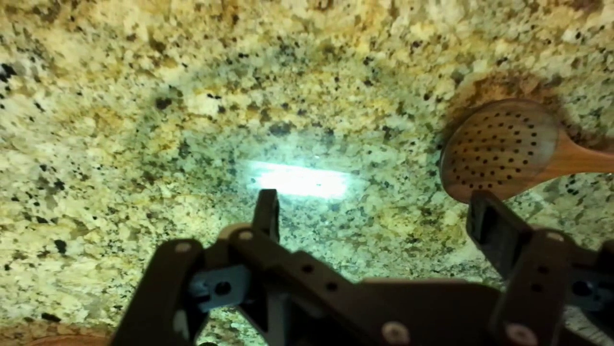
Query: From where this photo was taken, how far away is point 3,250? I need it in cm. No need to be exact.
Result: 30 centimeters
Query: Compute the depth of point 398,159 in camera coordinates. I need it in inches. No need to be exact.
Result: 10 inches
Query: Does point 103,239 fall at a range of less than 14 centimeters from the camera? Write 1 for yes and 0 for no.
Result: 0
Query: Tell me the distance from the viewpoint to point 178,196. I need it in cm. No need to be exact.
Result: 27 centimeters
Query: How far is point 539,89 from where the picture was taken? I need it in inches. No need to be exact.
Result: 9 inches
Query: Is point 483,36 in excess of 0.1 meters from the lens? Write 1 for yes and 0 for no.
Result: 1
